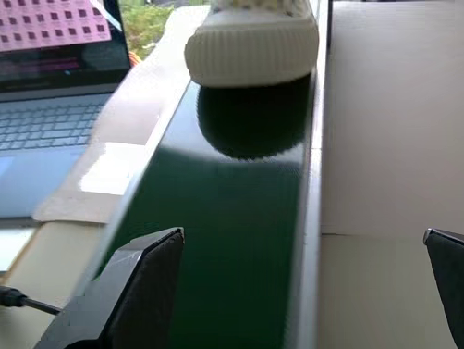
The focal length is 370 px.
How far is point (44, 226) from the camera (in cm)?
23.2
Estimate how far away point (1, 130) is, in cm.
41.8
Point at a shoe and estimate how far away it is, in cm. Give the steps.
Position in the image: (250, 42)
Edge pixels: (187, 43), (318, 43)
Size in the image = 318 − 187 = 131 px
Actual size ≈ 9.2 cm
Distance from the camera = focal length × actual size / size in the image = 370 × 9.2 / 131 = 26.0 cm
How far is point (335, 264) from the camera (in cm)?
19.0
